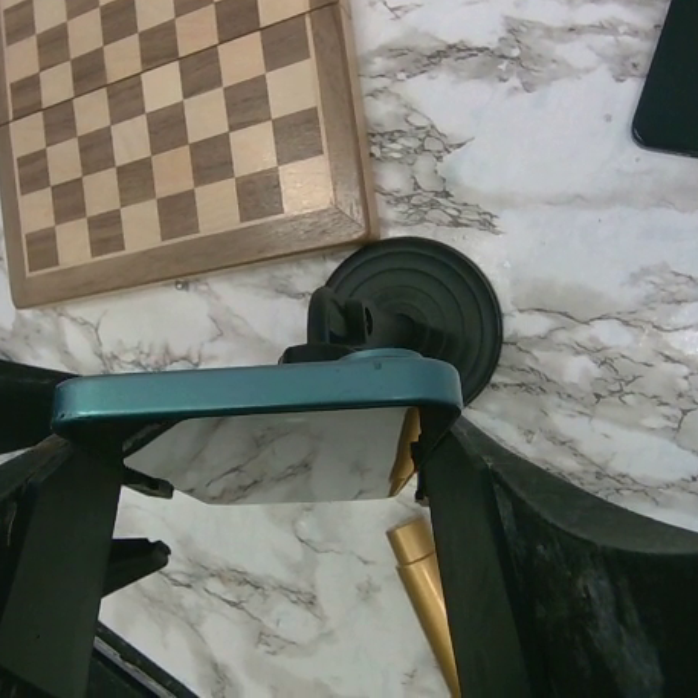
Q: For the chessboard at pixel (220, 156), is its width over 19 cm?
A: No
